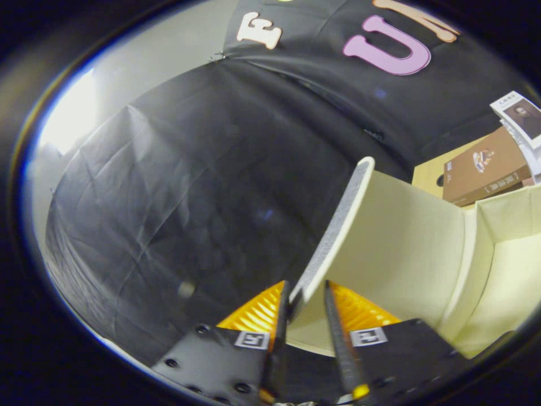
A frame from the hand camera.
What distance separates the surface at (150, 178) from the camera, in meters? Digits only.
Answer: 0.498
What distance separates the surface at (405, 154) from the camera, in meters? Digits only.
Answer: 0.714
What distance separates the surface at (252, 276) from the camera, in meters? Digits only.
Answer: 0.460
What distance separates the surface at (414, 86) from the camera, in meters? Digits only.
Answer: 0.417
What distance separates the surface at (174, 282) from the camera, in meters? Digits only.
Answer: 0.420
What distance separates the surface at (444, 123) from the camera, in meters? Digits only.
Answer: 0.437
